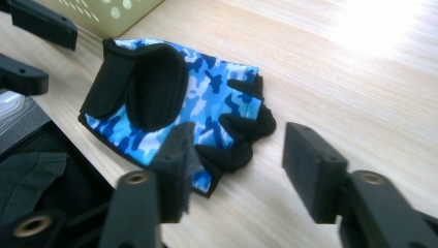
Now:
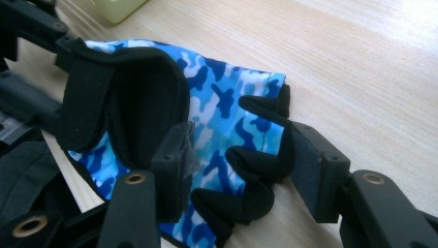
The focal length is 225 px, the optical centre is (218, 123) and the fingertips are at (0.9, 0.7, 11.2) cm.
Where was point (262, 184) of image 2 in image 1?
[245, 142]
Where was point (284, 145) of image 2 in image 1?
[262, 113]
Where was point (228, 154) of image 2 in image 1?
[220, 119]
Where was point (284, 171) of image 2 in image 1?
[261, 131]
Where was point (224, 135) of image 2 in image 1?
[216, 105]
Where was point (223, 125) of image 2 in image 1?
[215, 98]
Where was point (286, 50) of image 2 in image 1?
[260, 50]
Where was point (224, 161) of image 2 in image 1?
[218, 124]
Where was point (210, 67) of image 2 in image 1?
[204, 59]
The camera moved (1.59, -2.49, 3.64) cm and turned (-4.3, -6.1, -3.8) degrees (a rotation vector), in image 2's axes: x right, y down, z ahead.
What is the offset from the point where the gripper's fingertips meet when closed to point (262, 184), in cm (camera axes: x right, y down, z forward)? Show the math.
Match in image 1: (245, 142)
Lens distortion: small
With the camera's turn undone = (245, 142) rotated by (4.3, 6.1, 3.8) degrees = (269, 128)
Shift in y = 128 - 184 = -56 px
Pixels from centre = 128 - 123 = 5 px
Depth = (focal length · move down - pixels from centre · move ahead) / shift = (225 · (-2.49) - 5 · 3.64) / (-56) = (-560.25 - 18.2) / (-56) = -578.45 / (-56) = 10.3 cm
Right of the camera = (x - centre x) · depth / focal length = (262 - 218) · 10.3 / 225 = 2.0 cm
Down from the camera = (y - centre y) · depth / focal length = (184 - 123) · 10.3 / 225 = 2.8 cm
From the fingertips = (right, down, depth) - fingertips = (2.0, 2.8, 10.3) - (0.9, 0.7, 11.2) = (1.1, 2.1, -0.9) cm
Would the fingertips close on that exact spot? maybe
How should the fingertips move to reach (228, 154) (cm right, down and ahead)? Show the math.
Match in image 1: (220, 119)
Lens distortion: small
With the camera's turn undone = (220, 119) rotated by (4.3, 6.1, 3.8) degrees = (245, 103)
Shift in y = 103 - 154 = -51 px
Pixels from centre = 103 - 123 = -20 px
Depth = (focal length · move down - pixels from centre · move ahead) / shift = (225 · (-2.49) - (-20) · 3.64) / (-51) = (-560.25 - (-72.8)) / (-51) = -487.45 / (-51) = 9.6 cm
Right of the camera = (x - centre x) · depth / focal length = (228 - 218) · 9.6 / 225 = 0.4 cm
Down from the camera = (y - centre y) · depth / focal length = (154 - 123) · 9.6 / 225 = 1.3 cm
From the fingertips = (right, down, depth) - fingertips = (0.4, 1.3, 9.6) - (0.9, 0.7, 11.2) = (-0.5, 0.6, -1.6) cm
Would the fingertips close on that exact spot? yes
